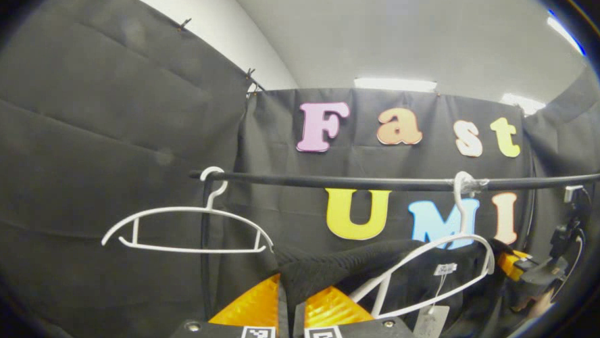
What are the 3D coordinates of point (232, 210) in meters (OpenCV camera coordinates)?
(-0.346, 0.244, 1.048)

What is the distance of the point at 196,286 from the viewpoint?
30.86 inches

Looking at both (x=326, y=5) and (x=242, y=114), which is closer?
(x=242, y=114)

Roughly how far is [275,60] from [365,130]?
182.8 centimetres

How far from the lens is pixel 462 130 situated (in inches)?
36.56

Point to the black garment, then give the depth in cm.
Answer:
(330, 266), 12.2 cm

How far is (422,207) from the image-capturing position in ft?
2.888

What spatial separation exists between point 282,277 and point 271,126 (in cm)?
119.0

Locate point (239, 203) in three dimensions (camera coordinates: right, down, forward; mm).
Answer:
(-308, 204, 1059)

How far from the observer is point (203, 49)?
0.954m

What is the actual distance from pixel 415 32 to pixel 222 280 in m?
3.005

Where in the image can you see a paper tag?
(431, 324)

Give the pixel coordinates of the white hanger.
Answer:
(431, 269)

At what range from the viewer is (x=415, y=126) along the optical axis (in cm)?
102.3

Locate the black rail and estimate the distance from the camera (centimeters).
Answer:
(383, 182), 28.5 centimeters

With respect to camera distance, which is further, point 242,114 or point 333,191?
point 242,114

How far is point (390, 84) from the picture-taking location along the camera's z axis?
263.2 centimetres

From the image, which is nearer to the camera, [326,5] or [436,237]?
[436,237]

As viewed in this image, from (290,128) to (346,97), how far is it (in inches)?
15.49

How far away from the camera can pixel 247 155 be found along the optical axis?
1.156 meters

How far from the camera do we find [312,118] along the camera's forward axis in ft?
3.929
